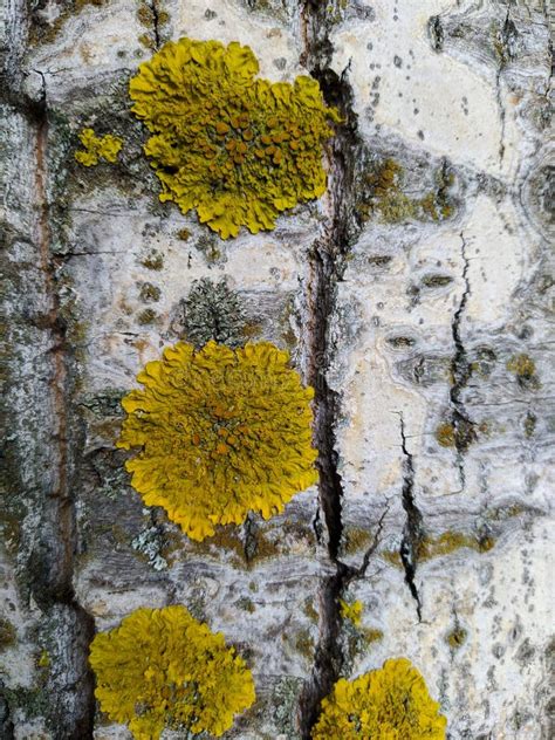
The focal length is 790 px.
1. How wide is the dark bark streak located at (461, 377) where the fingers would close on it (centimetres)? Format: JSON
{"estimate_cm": 0.4}
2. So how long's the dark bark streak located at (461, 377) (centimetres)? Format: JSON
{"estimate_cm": 5.6}
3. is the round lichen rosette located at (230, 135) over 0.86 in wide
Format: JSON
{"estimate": true}
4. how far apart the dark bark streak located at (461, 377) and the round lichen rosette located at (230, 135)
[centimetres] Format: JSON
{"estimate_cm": 7.1}
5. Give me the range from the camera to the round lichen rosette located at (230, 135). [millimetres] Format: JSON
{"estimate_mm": 158}
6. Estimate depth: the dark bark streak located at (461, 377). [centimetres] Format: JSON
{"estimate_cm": 17.3}
